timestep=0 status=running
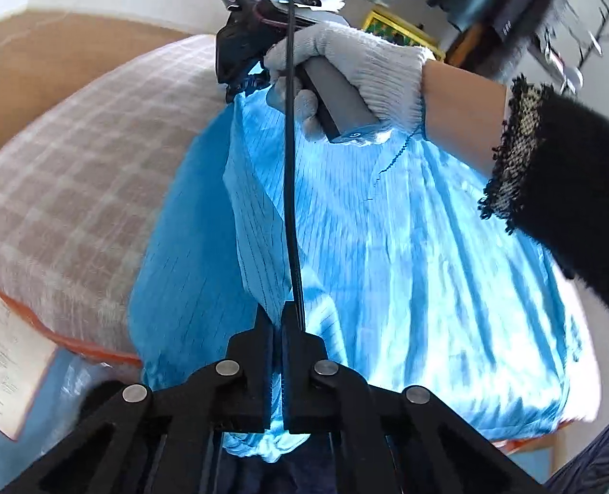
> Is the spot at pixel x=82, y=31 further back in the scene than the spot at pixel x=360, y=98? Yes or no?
yes
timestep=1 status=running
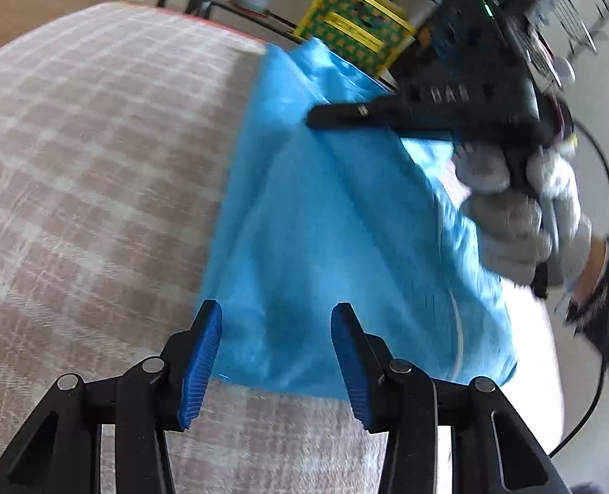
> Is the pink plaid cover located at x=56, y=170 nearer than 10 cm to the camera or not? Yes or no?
no
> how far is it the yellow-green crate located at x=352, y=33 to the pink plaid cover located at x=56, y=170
97.9 cm
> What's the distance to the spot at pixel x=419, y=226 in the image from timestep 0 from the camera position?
34.4 cm
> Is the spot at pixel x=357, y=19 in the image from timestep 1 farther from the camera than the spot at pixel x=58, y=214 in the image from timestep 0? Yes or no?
yes
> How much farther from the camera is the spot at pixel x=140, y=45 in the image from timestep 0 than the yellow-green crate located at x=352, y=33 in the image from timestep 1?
24.2 cm
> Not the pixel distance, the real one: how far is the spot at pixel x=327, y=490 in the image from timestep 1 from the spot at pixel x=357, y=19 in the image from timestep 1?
108.3 cm
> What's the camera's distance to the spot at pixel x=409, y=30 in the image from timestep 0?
89.8 cm
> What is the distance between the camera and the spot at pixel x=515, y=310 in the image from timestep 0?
34.5 cm
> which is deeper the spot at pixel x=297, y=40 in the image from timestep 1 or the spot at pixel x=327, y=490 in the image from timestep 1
the spot at pixel x=297, y=40 in the image from timestep 1
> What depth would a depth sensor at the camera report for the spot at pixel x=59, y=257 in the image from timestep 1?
12.5 cm
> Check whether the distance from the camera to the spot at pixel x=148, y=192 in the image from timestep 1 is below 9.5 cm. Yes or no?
no
